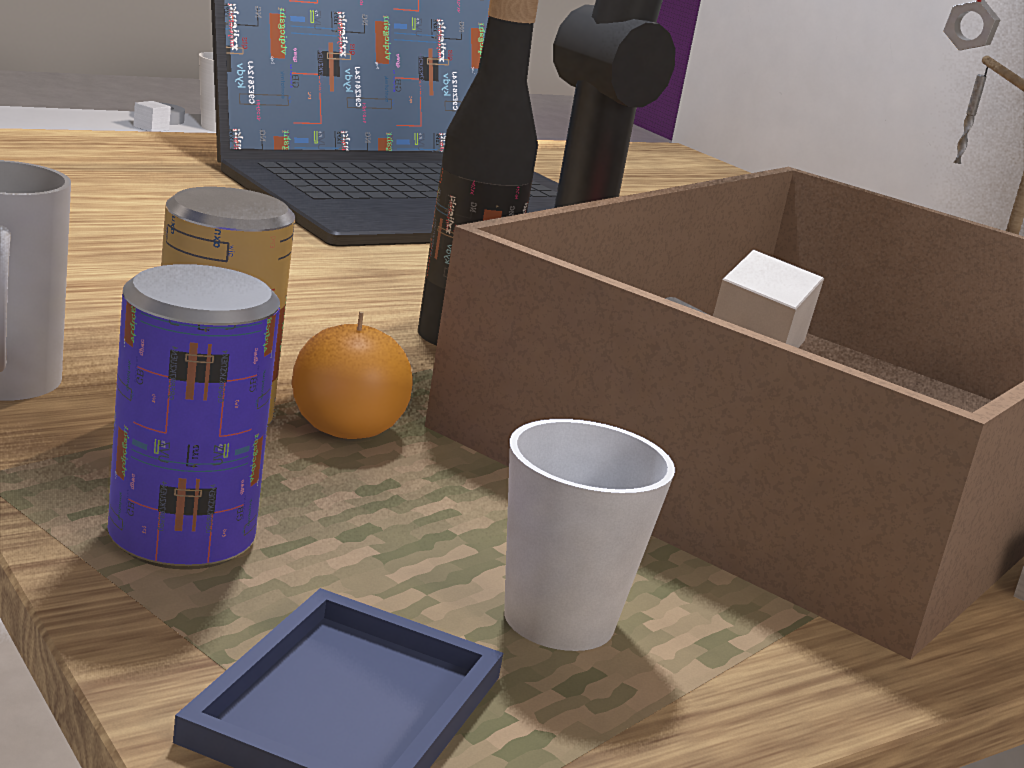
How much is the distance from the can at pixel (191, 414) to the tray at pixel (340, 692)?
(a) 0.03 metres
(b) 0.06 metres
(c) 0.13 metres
c

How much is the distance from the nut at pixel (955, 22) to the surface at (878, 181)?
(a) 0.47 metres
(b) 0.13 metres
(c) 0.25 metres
a

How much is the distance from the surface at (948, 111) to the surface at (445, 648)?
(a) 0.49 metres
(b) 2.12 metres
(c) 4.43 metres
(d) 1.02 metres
d

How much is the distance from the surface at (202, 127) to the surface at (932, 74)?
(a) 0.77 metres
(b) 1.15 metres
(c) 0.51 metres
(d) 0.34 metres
b

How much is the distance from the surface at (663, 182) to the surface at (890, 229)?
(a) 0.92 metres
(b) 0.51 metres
b

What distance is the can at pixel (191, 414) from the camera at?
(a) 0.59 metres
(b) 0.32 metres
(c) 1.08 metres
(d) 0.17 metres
a

